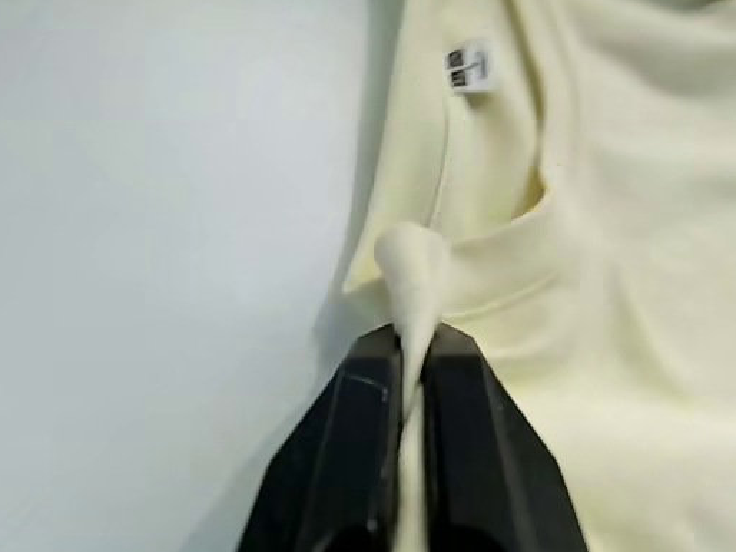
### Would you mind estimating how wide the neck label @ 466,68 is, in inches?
0.5 in.

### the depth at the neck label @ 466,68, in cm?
11.7 cm.

